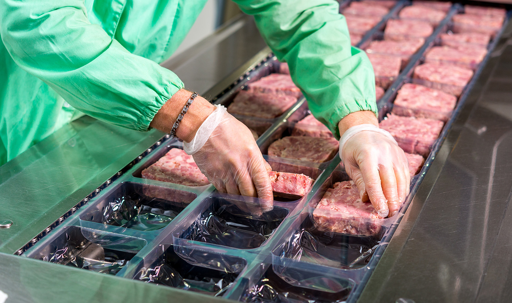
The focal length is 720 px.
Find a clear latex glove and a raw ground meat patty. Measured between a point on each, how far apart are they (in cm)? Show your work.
Clear latex glove: at (232, 158), depth ≈ 103.5 cm
Raw ground meat patty: at (304, 148), depth ≈ 119.6 cm
Difference across the image ≈ 11.6 cm
Depth difference = 119.6 − 103.5 = 16.1 cm
Distance = √(difference across the image² + depth difference²) = √(11.6² + 16.1²) = 19.8 cm
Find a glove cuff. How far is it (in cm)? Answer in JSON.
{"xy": [362, 128], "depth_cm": 109.5}
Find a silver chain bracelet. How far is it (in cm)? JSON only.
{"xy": [182, 114], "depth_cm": 102.0}
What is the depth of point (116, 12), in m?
1.136
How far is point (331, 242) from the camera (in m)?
1.008
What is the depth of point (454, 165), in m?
1.080
